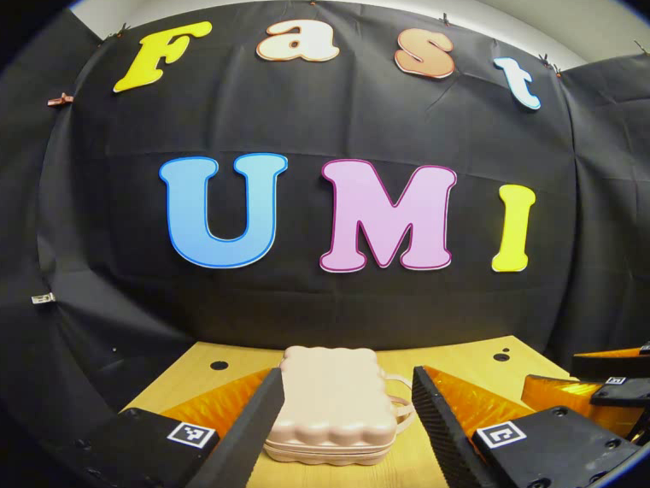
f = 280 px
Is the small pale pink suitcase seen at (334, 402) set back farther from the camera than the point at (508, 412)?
Yes

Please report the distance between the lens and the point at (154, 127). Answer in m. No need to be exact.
Approximately 0.52 m.

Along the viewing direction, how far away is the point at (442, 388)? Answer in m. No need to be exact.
It's roughly 0.11 m from the lens.

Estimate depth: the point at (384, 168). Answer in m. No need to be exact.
It's 0.59 m away.

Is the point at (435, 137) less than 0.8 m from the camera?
Yes

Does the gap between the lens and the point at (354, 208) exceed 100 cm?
No

